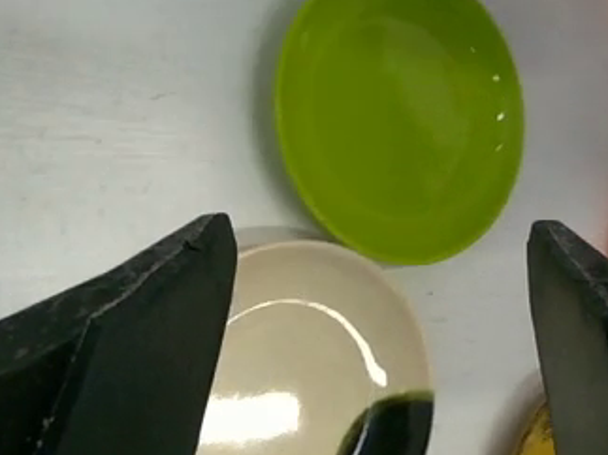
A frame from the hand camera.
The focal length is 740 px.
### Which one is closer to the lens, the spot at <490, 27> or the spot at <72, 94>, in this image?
The spot at <72, 94>

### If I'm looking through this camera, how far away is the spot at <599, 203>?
Roughly 448mm

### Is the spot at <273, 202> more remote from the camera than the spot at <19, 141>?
Yes

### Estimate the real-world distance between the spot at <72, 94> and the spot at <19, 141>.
Roughly 26mm

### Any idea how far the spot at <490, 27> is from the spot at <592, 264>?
Roughly 300mm

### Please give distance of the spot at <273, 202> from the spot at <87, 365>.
Roughly 250mm

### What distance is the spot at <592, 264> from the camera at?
Roughly 111mm

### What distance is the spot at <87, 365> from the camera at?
Roughly 92mm

